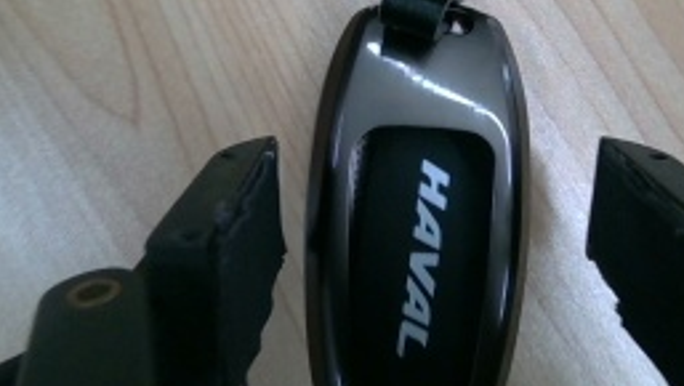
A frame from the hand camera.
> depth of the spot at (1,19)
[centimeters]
Approx. 12.5 cm
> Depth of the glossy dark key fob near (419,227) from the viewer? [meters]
Approx. 0.106 m
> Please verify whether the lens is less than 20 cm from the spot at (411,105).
Yes
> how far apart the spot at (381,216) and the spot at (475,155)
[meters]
Approx. 0.021 m
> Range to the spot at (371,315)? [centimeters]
Approx. 10.7 cm
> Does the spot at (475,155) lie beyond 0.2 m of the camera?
No
